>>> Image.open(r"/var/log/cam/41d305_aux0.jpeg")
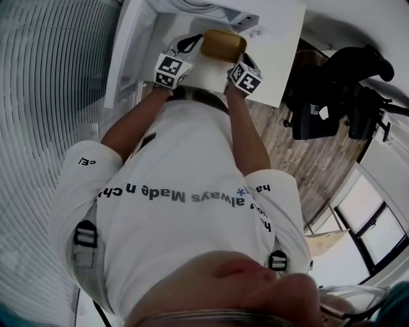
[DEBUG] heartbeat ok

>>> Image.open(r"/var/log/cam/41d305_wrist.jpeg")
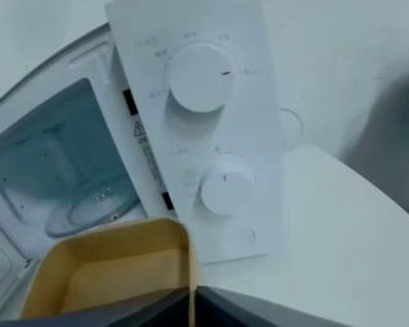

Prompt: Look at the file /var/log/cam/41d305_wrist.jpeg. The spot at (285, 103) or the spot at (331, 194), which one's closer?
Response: the spot at (331, 194)

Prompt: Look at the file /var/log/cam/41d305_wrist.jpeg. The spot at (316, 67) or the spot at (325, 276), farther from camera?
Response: the spot at (316, 67)

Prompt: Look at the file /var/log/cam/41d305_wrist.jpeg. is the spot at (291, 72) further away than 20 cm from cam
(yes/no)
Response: yes

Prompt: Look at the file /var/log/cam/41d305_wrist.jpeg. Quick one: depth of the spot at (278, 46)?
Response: 43.3 cm

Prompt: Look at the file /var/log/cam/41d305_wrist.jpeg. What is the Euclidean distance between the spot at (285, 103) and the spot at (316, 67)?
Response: 13.2 cm

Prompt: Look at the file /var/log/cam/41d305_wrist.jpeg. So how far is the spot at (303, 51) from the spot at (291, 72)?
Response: 6.5 cm

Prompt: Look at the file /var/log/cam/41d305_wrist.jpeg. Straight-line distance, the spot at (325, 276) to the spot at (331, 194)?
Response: 16.0 cm

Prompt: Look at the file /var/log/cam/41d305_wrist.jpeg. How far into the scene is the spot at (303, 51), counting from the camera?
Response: 43.5 cm

